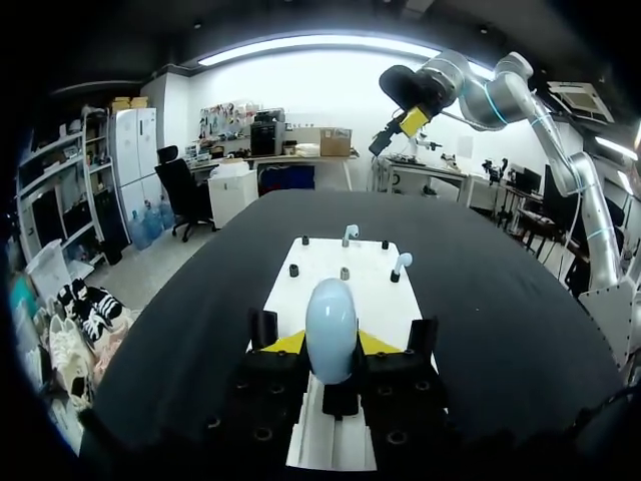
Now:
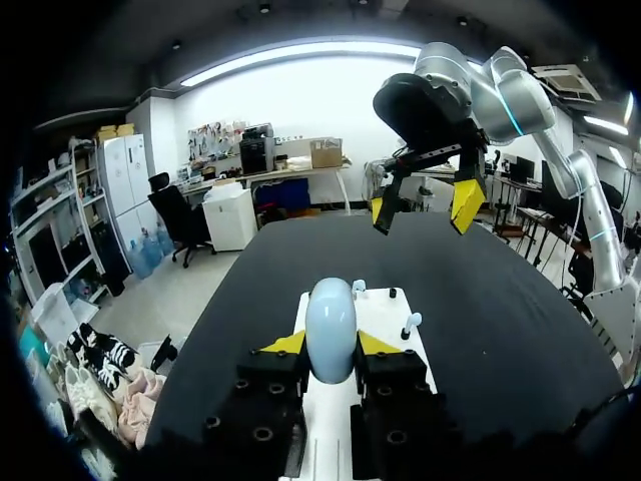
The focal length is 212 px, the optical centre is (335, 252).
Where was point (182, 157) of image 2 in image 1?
[192, 135]
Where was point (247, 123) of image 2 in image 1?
[260, 107]
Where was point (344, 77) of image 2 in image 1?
[360, 71]
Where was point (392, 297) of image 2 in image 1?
[383, 250]
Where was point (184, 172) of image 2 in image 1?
[193, 149]
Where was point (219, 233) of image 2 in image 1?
[222, 211]
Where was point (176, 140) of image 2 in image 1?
[188, 117]
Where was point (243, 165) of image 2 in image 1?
[252, 147]
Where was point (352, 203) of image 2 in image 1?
hidden
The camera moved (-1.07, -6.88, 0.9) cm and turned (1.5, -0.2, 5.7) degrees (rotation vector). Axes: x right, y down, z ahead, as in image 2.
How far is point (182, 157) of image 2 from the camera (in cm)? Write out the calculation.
Match in image 1: (192, 135)
Lens distortion: too large to triangulate
Estimated depth ≈ 266.0 cm
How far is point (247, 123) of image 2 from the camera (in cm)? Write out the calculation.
Match in image 1: (260, 107)
Lens distortion: too large to triangulate
Estimated depth ≈ 251.7 cm
